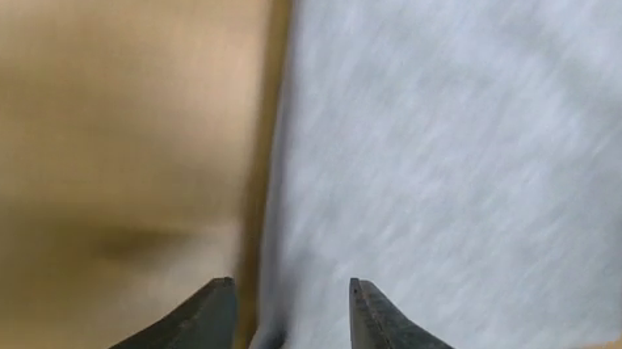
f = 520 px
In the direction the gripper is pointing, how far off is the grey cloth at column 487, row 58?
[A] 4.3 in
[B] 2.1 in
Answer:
[A]
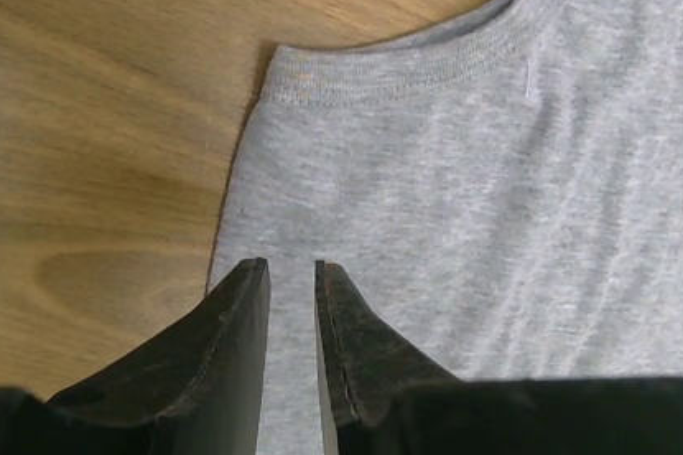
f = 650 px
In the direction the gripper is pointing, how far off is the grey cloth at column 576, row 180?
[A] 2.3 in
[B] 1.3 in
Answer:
[A]
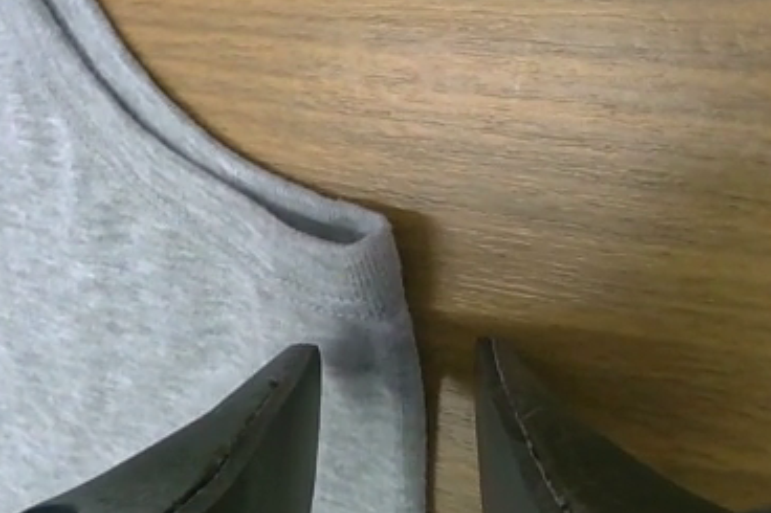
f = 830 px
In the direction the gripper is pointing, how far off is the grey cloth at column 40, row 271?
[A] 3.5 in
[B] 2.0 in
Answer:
[B]
